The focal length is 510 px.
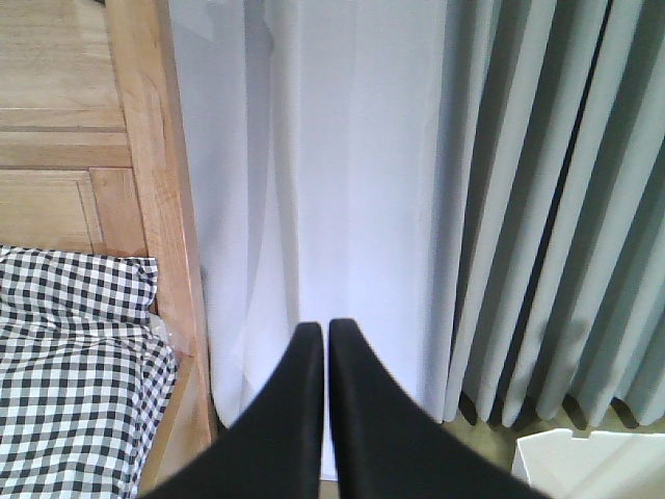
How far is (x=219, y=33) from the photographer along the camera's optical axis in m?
0.79

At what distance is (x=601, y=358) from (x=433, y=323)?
1.400ft

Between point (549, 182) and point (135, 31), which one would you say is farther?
point (549, 182)

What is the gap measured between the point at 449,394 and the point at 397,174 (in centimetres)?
61.9

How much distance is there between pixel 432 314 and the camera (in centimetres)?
108.4

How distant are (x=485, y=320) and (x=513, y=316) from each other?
7.5 cm

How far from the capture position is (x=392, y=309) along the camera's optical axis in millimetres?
939

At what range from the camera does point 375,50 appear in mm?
788

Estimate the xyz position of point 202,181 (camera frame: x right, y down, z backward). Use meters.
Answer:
(-0.211, -0.079, -0.903)

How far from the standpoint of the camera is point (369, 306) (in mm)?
942

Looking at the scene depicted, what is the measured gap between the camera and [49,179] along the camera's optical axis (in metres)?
0.75

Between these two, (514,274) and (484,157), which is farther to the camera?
(514,274)

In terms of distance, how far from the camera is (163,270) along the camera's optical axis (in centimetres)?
79.3

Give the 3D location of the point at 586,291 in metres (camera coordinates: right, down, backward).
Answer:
(0.547, 0.135, -1.080)

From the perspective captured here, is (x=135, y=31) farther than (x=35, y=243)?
No

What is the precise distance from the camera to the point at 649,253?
1.03 m

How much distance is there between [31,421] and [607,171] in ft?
3.35

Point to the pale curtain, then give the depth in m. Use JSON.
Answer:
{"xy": [353, 187], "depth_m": 0.862}
